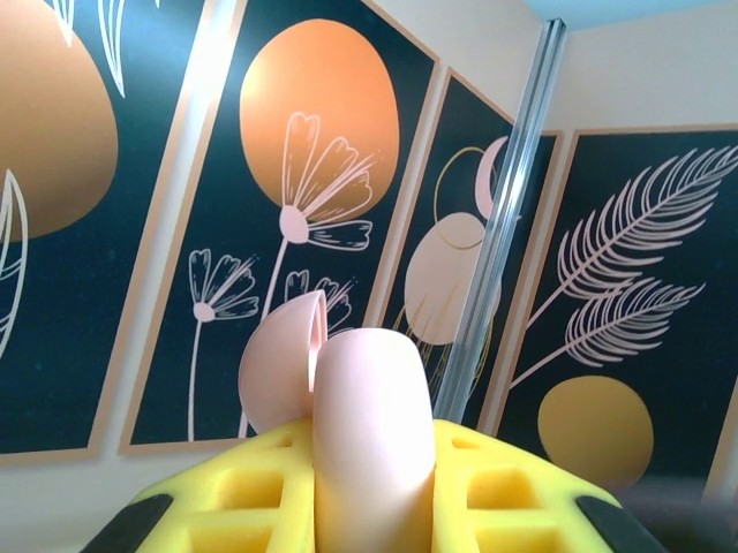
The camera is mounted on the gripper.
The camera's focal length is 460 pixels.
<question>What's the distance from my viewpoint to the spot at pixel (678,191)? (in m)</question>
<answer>About 0.696m.</answer>
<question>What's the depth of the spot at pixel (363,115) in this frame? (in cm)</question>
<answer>Close to 64.3cm.</answer>
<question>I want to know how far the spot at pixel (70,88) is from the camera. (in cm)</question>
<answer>Close to 41.6cm.</answer>
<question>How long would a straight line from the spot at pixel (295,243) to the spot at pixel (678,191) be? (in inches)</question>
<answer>It's about 23.2in.</answer>
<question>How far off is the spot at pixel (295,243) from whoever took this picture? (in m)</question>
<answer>0.613m, roughly.</answer>
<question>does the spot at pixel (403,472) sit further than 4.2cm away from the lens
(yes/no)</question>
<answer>Yes</answer>
